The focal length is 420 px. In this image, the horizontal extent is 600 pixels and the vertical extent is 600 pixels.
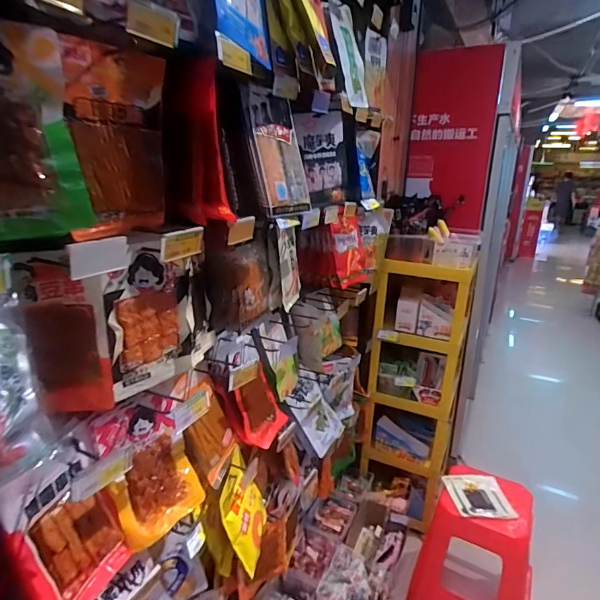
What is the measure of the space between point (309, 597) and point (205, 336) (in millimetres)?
1041

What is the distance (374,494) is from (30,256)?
168.7cm

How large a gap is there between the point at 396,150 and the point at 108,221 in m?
1.492

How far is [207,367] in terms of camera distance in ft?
3.467

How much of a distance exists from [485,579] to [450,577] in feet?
0.388

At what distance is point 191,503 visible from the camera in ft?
2.777

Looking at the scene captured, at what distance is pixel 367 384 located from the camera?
1.858m

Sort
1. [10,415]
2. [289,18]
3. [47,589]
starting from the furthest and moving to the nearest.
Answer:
[289,18]
[47,589]
[10,415]

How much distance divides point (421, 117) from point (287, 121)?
1.274 meters

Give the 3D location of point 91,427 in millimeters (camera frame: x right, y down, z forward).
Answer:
(-353, 215, 711)

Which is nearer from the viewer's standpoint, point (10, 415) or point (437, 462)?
point (10, 415)

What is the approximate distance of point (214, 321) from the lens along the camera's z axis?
0.969 meters

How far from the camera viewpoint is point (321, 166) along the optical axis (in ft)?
3.862

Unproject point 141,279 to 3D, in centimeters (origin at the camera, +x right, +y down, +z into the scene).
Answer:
(-26.7, -3.5, 70.6)

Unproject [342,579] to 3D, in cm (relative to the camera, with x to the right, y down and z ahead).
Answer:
(14.4, 94.5, 142.1)

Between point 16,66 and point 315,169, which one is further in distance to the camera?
point 315,169

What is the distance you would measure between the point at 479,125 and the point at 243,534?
1.849 metres

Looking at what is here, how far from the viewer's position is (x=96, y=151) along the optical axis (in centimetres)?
60.8

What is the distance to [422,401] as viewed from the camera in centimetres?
180.2

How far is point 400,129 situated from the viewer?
181.8 centimetres

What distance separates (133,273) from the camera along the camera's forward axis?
69.1 cm

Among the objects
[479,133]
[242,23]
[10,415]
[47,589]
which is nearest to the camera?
[10,415]

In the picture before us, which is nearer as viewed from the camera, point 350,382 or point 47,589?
point 47,589
